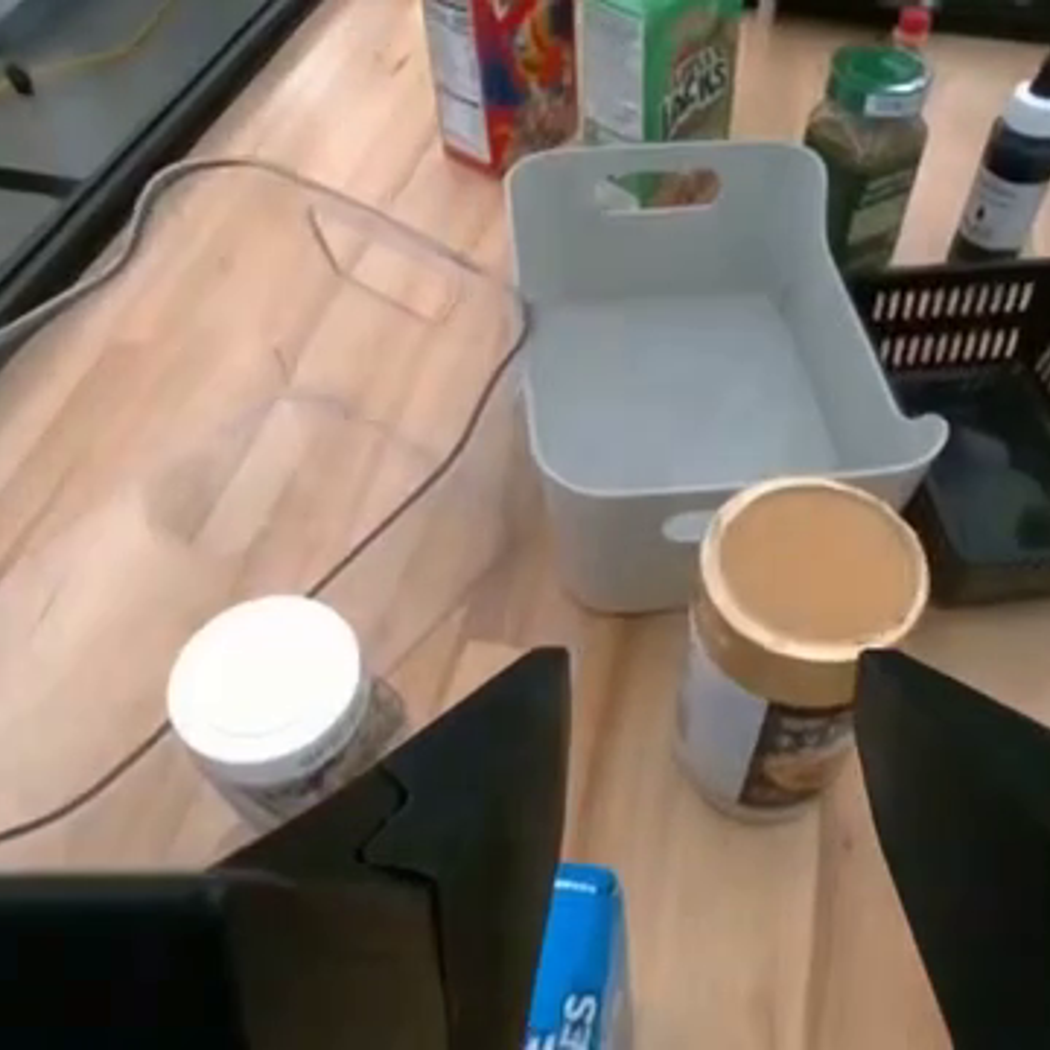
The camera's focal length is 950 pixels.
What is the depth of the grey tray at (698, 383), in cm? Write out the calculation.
Physical size ~ 14.9 cm
Opposite edges: (525, 420), (840, 275)
Size in the image = sqrt((840 - 525)**2 + (420 - 275)**2) = 347 px
Depth = focal length * physical size / size in the image = 950 * 14.9 / 347 = 40.8 cm
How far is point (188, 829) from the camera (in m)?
0.308
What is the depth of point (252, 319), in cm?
45.9
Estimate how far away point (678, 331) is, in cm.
45.4
